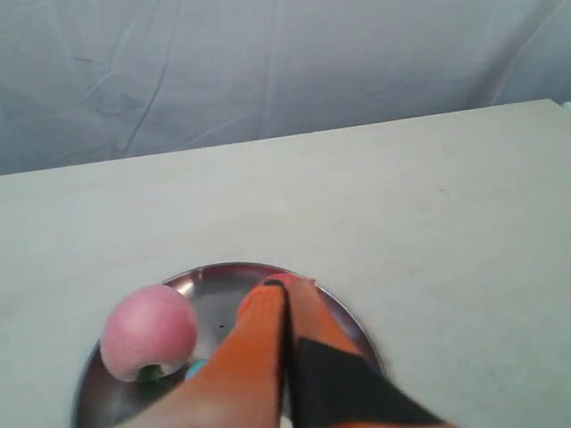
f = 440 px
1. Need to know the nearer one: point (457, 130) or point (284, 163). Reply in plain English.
Of point (457, 130) and point (284, 163), the one in front from the camera's view is point (284, 163).
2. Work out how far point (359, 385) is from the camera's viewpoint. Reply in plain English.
The camera's distance to point (359, 385) comes out to 0.070 m.
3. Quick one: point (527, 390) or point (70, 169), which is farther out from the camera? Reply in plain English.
In terms of distance to the camera, between point (70, 169) and point (527, 390) the larger belongs to point (70, 169).
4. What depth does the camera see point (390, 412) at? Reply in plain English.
From where the picture was taken, point (390, 412) is about 0.062 m away.
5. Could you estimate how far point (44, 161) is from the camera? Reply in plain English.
From the lens, point (44, 161) is about 0.723 m away.
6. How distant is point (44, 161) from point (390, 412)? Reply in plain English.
A straight line from point (390, 412) to point (44, 161) would be 0.780 m long.
